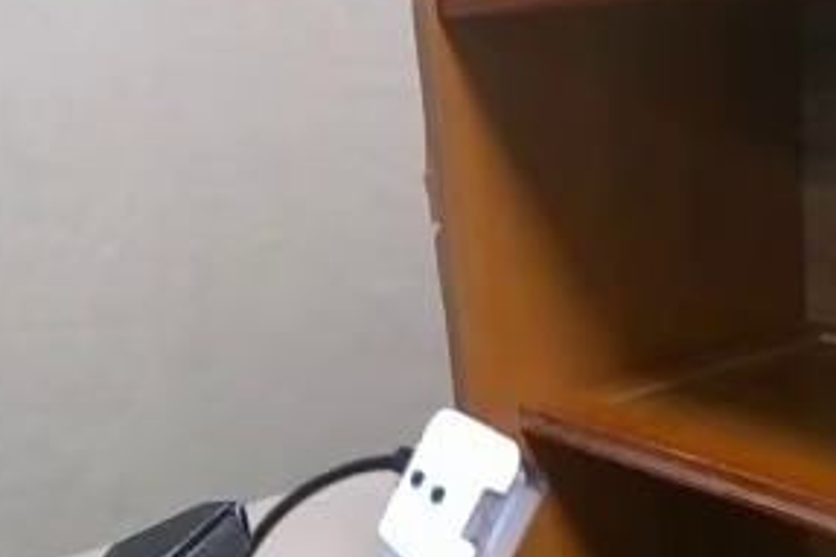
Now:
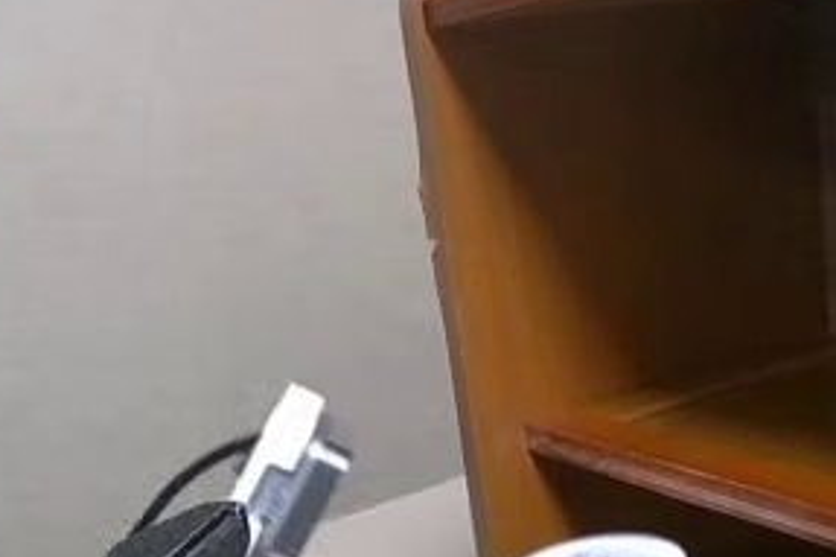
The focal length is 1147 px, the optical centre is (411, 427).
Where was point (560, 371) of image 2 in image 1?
[549, 353]
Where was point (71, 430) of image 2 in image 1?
[37, 394]
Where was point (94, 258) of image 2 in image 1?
[64, 222]
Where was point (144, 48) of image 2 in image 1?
[119, 11]
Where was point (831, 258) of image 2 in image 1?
[804, 249]
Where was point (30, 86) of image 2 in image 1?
[3, 46]
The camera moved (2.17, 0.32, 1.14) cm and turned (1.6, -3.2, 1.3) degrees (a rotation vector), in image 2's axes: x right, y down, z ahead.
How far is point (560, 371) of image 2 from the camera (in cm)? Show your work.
Match in image 1: (549, 353)
Lens distortion: small
With the camera's turn undone = (549, 353) rotated by (-1.6, 3.2, -1.3) degrees = (613, 381)
Parallax in x = 613 − 560 = 53 px
Pixels from centre = 613 − 411 = 202 px
Depth = (focal length × move right − pixels from centre × move ahead) ÷ parallax = (1147 × 2.17 − 202 × 1.14) ÷ 53 = (2488.99 − 230.28) ÷ 53 = 2258.71 ÷ 53 = 42.6 cm
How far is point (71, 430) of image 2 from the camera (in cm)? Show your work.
Match in image 1: (37, 394)
Lens distortion: small
With the camera's turn undone = (37, 394) rotated by (-1.6, 3.2, -1.3) degrees = (106, 434)
Parallax in x = 106 − 71 = 35 px
Pixels from centre = 106 − 411 = -305 px
Depth = (focal length × move right − pixels from centre × move ahead) ÷ parallax = (1147 × 2.17 − (-305) × 1.14) ÷ 35 = (2488.99 − (-347.7)) ÷ 35 = 2836.69 ÷ 35 = 81.0 cm
